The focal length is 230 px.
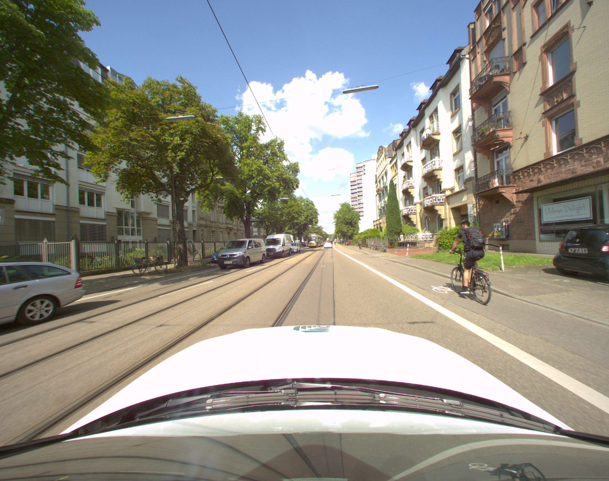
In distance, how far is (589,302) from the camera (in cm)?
485

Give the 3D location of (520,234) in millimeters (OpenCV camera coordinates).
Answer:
(12979, -274, 13980)

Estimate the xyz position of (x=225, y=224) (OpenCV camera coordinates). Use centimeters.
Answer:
(-1611, -283, 4429)

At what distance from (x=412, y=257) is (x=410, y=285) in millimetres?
9371

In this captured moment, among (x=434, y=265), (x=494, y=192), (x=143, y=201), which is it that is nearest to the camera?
(x=434, y=265)

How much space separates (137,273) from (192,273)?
284cm

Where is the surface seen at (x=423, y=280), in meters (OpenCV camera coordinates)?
(4.14, 1.47, 8.19)

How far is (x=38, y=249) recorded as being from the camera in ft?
52.6

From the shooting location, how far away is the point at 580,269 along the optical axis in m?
6.56

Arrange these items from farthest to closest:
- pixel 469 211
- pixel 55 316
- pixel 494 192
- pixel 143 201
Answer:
1. pixel 143 201
2. pixel 469 211
3. pixel 494 192
4. pixel 55 316

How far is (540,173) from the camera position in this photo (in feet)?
40.7

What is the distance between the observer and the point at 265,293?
6889 mm

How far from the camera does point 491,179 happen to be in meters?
16.2

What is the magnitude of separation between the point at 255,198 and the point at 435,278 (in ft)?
66.0

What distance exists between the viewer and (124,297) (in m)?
7.54

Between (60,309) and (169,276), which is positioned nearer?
(60,309)

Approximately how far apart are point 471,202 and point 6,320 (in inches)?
942

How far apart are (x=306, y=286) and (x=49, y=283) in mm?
6359

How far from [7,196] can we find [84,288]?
1616cm

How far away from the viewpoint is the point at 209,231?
125ft

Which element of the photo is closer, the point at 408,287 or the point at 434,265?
the point at 408,287

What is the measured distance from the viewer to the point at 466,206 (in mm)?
20577

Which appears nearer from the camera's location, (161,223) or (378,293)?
(378,293)
